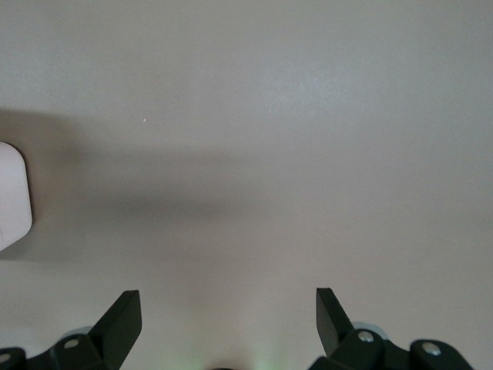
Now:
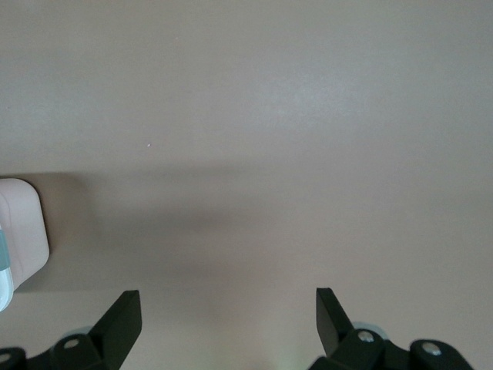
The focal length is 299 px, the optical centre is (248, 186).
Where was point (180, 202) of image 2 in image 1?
[172, 182]
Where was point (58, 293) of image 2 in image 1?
[38, 264]
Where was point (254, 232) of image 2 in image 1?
[245, 219]
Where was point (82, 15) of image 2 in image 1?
out of view
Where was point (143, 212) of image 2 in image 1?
[133, 188]
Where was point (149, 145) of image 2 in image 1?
[144, 120]
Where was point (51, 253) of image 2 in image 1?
[34, 222]
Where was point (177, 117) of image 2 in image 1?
[177, 93]
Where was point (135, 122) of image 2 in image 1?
[133, 94]
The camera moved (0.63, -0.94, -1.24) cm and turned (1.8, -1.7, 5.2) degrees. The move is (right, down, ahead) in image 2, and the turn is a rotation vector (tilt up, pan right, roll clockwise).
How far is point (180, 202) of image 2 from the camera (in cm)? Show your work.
Match in image 1: (172, 182)
Lens distortion: small
With the camera's turn undone = (172, 182) rotated by (-1.8, 1.7, -5.2) degrees = (182, 198)
Disparity in y = 198 - 202 = -4 px, too small to triangulate
Depth: about 59.2 cm
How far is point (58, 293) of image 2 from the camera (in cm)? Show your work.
Match in image 1: (38, 264)
Lens distortion: small
With the camera's turn undone = (38, 264) rotated by (-1.8, 1.7, -5.2) degrees = (57, 291)
Disparity in y = 291 - 293 = -2 px, too small to triangulate
Depth: about 63.7 cm
